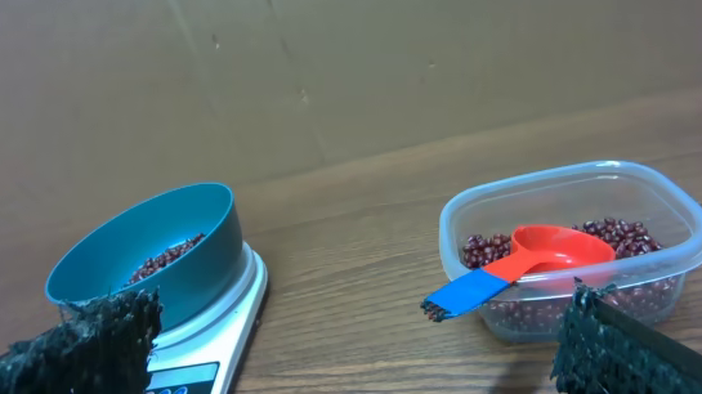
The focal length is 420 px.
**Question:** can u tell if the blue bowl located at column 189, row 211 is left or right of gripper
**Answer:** Left

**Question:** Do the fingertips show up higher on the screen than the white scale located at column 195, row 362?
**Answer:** Yes

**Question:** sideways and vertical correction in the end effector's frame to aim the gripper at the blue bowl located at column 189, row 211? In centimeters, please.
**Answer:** Left 18.9cm and down 16.8cm

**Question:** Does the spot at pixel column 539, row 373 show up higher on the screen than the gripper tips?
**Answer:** No

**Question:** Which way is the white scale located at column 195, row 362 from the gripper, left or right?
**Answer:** Left

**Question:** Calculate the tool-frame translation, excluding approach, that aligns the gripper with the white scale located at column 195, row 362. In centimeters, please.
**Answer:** Left 13.4cm and down 21.2cm

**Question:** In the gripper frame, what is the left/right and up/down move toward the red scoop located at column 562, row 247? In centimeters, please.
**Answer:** Right 14.2cm and down 11.1cm

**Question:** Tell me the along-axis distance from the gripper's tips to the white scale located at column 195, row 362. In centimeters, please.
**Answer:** 16.0cm

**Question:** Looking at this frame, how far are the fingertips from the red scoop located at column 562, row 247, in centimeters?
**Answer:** 25.2cm

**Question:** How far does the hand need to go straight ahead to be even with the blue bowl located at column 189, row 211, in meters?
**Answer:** 0.315m

